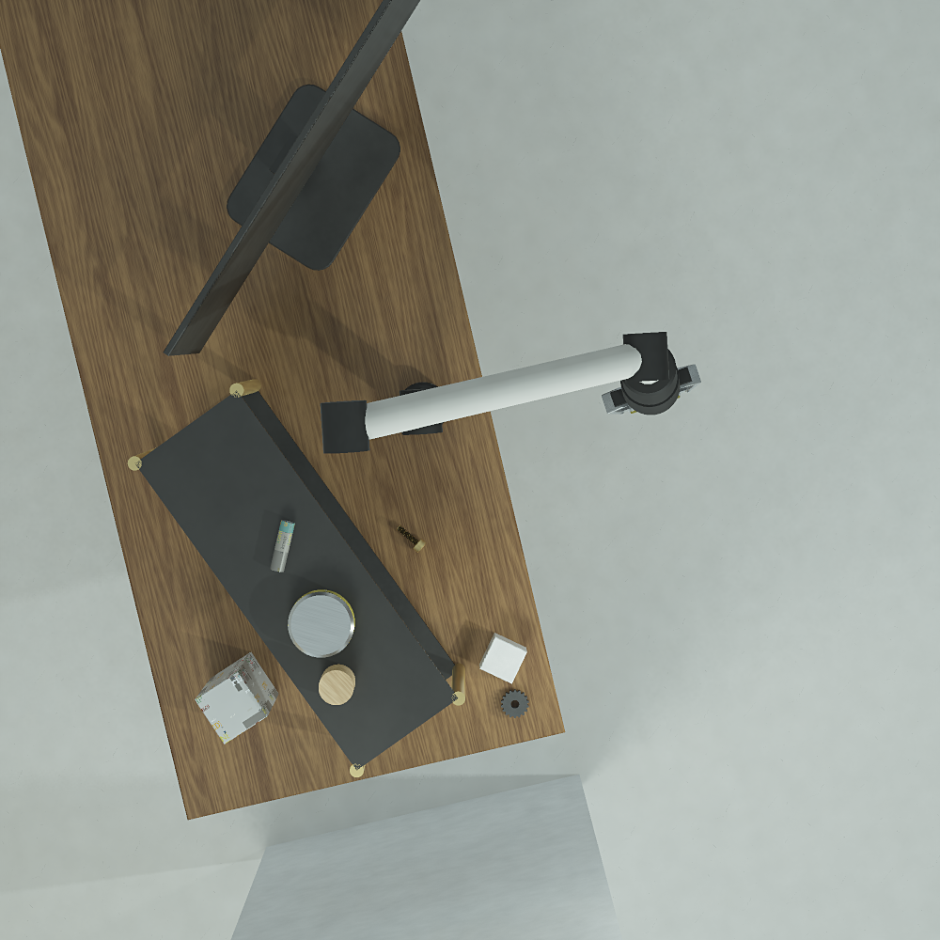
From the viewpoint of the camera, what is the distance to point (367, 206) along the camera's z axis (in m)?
3.414

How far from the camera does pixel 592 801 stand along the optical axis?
4341 millimetres

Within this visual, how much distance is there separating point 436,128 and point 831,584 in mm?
1056

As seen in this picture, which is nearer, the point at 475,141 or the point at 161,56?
the point at 161,56

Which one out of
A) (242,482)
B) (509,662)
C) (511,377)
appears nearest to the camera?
(511,377)

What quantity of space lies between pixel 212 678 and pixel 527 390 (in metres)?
0.758

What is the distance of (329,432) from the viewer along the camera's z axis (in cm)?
284.3

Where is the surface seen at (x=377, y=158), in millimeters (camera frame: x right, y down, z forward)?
(-128, -432, 3409)

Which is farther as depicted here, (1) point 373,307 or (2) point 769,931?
(2) point 769,931

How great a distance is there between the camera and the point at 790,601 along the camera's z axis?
4.321m

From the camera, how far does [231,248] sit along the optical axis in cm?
296.8

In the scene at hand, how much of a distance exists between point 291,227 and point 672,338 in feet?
3.516

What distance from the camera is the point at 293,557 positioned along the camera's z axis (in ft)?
10.427

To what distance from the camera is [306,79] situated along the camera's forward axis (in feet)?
11.197

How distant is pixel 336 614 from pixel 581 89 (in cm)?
145.2

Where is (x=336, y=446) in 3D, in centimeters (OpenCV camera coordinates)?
(-15.4, -2.8, 284.0)

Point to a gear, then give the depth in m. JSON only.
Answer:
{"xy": [519, 708], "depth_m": 3.451}

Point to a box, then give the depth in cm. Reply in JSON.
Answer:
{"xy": [237, 697], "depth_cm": 325.8}

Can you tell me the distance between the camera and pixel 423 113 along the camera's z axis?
4272 mm
